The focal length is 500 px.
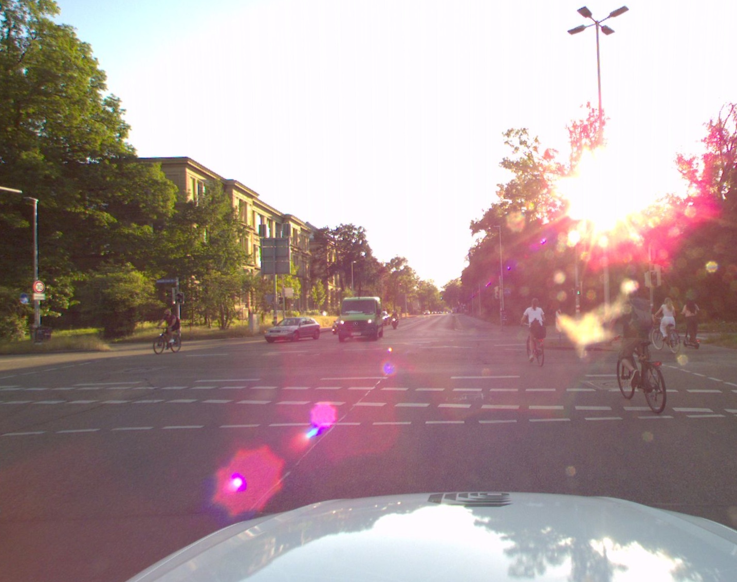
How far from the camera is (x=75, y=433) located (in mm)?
7503

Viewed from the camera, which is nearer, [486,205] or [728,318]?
[728,318]

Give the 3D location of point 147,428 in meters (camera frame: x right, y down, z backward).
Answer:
(-2.89, 1.86, -7.46)

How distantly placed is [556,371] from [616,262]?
26954mm

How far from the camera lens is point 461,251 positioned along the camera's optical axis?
4692 cm

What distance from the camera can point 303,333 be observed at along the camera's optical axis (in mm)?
29938

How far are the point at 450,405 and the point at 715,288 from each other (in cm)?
3621

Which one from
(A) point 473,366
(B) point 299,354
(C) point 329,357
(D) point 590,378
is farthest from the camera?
(B) point 299,354

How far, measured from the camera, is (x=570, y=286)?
1437 inches

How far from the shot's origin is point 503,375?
10825 mm

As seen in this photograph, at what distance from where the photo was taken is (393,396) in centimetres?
899

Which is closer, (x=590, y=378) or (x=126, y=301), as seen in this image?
(x=590, y=378)

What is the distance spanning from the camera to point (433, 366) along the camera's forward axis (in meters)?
13.3

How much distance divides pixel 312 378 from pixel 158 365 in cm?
744

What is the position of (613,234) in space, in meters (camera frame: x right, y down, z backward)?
(17.34, -3.95, -32.61)

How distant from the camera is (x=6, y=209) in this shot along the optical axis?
4346cm

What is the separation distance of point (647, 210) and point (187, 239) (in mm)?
42363

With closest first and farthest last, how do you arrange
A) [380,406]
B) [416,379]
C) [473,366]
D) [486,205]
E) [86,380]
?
[380,406], [416,379], [473,366], [86,380], [486,205]

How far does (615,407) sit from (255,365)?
36.6 feet

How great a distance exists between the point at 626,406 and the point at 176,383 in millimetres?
9822

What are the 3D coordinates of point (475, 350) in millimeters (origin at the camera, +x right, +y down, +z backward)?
(3959, 2122, -17496)

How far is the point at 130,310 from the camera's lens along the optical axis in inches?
1373

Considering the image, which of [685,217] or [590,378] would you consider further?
[685,217]
